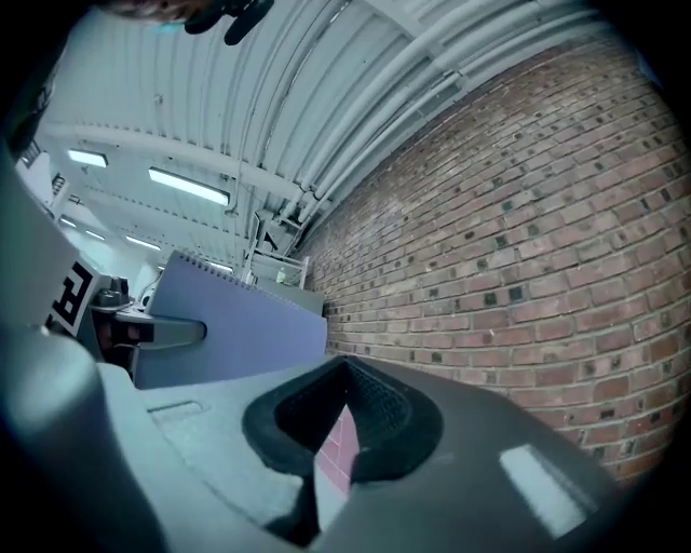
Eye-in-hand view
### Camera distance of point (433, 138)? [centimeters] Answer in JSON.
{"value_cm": 73.1}

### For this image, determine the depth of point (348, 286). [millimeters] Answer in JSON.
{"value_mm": 1094}

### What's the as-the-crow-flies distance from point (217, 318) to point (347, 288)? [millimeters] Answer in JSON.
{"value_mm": 945}

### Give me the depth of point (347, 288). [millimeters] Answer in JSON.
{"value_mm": 1095}

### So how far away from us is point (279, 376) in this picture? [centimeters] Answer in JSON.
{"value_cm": 7.0}

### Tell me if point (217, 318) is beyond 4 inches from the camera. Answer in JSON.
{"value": true}

